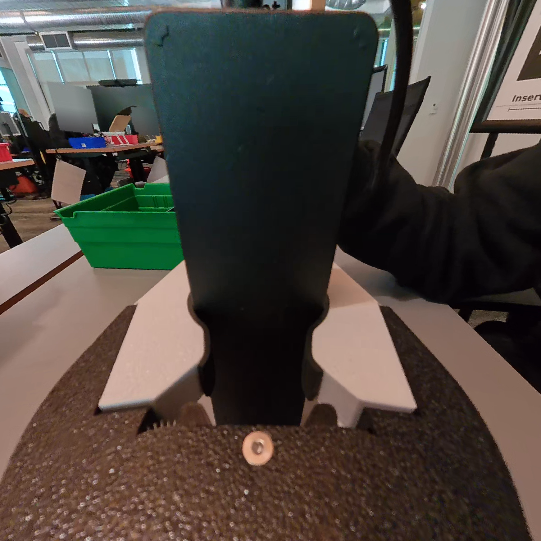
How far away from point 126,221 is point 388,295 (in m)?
0.391

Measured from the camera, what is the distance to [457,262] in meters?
0.336

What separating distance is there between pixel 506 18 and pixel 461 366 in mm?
828

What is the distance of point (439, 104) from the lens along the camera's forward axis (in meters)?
3.391

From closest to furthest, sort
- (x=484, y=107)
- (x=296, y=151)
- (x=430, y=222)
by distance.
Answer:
(x=296, y=151), (x=430, y=222), (x=484, y=107)

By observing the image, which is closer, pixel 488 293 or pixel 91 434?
pixel 91 434

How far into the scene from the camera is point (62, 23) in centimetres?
468.1

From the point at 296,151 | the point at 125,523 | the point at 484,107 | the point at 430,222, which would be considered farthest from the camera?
the point at 484,107

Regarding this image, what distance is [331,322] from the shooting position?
0.283 feet

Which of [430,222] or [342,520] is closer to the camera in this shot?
[342,520]

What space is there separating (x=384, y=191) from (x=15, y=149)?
526.9 cm

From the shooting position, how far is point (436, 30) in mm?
3055

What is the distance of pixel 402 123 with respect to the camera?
3.609 feet

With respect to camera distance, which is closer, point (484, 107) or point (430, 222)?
point (430, 222)

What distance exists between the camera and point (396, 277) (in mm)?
362

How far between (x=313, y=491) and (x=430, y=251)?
358 mm

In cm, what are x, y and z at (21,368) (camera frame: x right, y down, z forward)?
(-25.2, 9.9, 23.9)

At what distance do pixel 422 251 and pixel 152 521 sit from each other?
14.51 inches

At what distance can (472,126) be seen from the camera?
607 mm

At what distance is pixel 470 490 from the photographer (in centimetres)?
4.8

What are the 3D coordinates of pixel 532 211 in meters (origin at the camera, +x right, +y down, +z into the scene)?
(0.285, -0.064, 0.288)

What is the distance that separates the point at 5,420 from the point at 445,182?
172.55 inches

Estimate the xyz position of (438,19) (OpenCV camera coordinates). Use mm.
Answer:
(1902, -2859, 3010)
